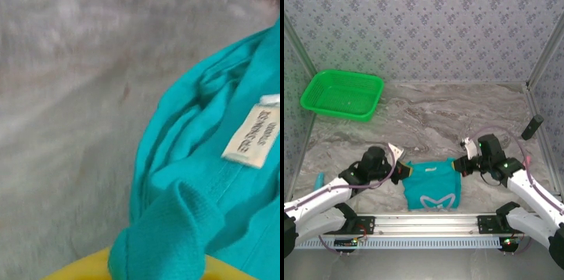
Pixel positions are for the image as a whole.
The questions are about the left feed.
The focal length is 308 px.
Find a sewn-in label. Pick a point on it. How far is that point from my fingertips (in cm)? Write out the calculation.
Where the fingertips would meet: at (145, 259), depth ≈ 9.3 cm
Sewn-in label: at (255, 137), depth ≈ 13.5 cm
Forward = object depth - fingertip depth = 13.5 - 9.3 = 4.2 cm
Right of the fingertips ≈ 4.9 cm
Down from the fingertips ≈ -3.8 cm
Straight-line distance = √(forward² + right² + down²) = √(4.2² + 4.9² + (-3.8)²) = 7.5 cm
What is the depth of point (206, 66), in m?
0.168
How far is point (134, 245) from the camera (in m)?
0.060
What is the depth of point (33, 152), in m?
0.198
